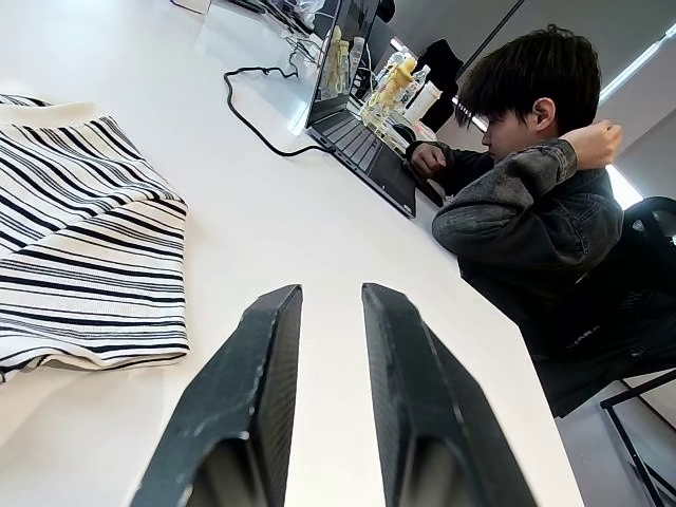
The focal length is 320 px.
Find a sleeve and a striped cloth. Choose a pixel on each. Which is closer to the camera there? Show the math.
Sleeve: at (499, 222), depth ~ 53.6 cm
Striped cloth: at (92, 300), depth ~ 15.9 cm
Compare the depths: 15.9 < 53.6
Closer to the camera: striped cloth
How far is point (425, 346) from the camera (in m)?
0.065
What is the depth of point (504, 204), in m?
0.540
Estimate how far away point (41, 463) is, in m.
0.116
